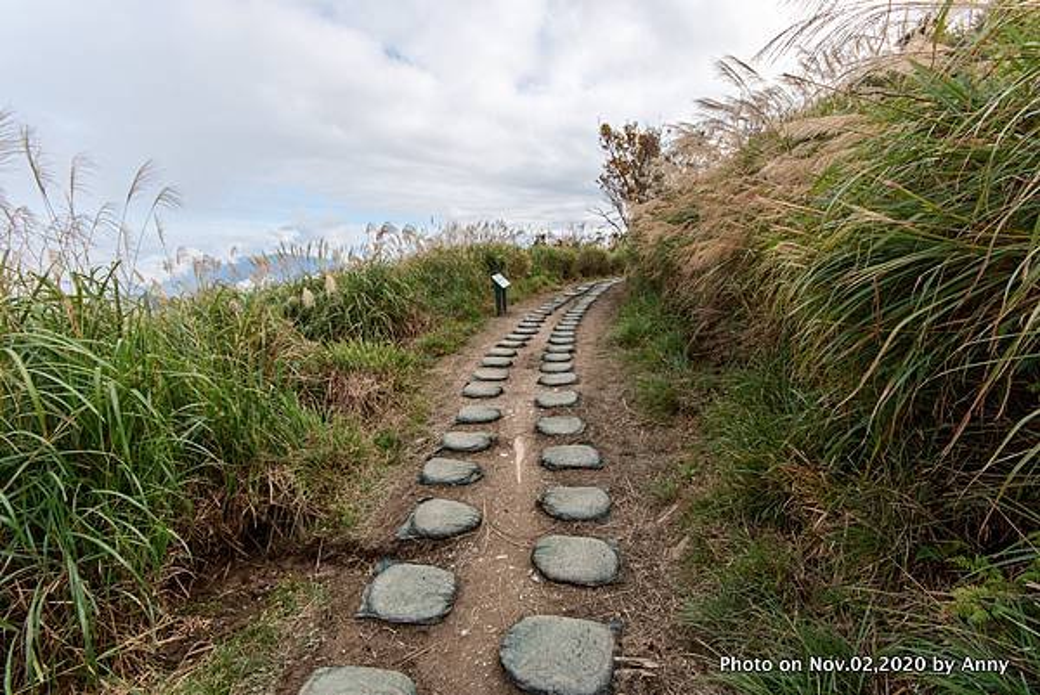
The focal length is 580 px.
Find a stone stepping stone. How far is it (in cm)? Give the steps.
Position in the image: (409, 595)
Edge pixels: (361, 598), (456, 590)
Apparent span = sqrt((456 - 361)^2 + (598 - 590)^2) = 95 px
Actual span ≈ 38.0 cm
Depth = focal length * actual span / apparent span = 580 * 38.0 / 95 = 232.0 cm
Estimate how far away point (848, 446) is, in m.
2.190
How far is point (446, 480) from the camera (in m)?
3.106
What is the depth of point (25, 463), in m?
1.869
